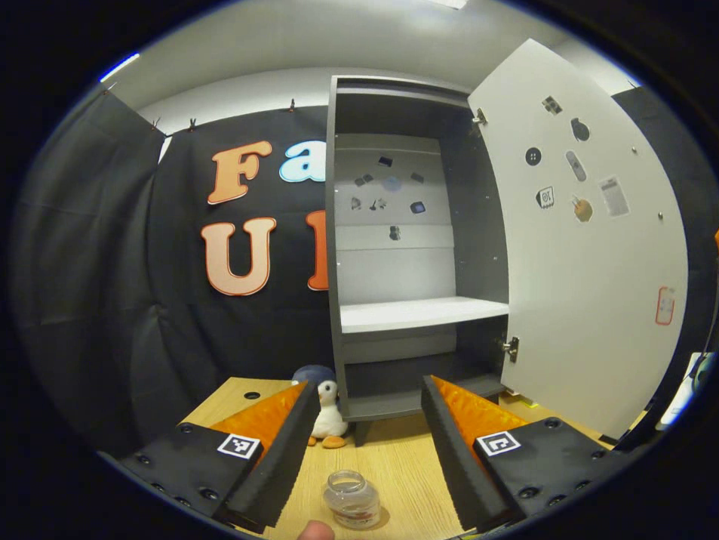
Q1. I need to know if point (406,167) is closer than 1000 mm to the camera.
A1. Yes.

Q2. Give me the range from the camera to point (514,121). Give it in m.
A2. Estimated at 0.34 m.

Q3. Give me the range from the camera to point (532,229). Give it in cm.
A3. Approximately 38 cm.

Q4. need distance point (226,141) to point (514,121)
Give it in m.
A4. That's roughly 1.22 m.

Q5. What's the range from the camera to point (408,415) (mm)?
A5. Roughly 392 mm.

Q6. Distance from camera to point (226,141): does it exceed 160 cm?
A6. No.

